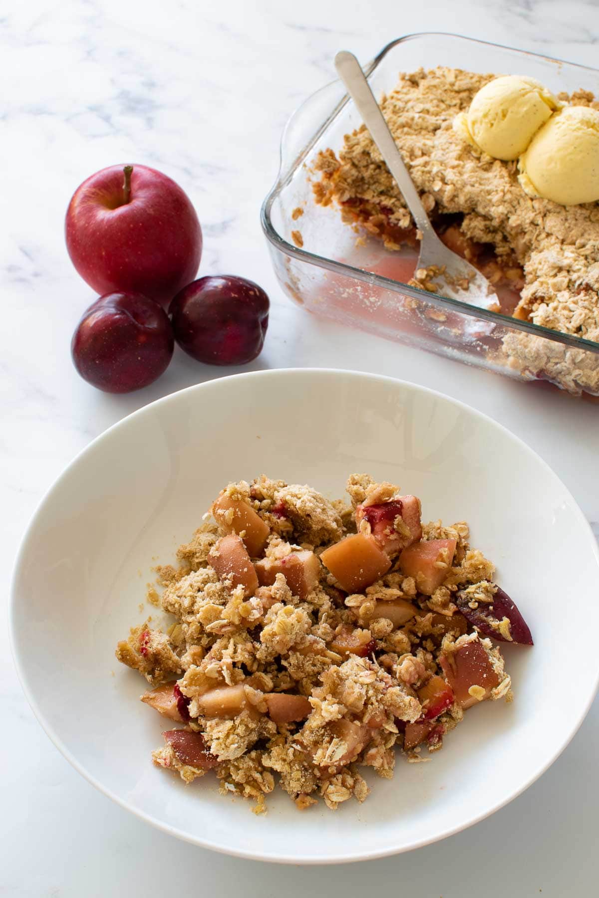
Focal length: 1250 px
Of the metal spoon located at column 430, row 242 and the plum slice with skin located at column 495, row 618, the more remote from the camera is the metal spoon.
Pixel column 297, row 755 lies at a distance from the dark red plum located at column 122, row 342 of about 22.9 cm.
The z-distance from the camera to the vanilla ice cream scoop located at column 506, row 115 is 67.3 cm.
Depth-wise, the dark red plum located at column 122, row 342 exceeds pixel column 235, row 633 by 10.3 cm.
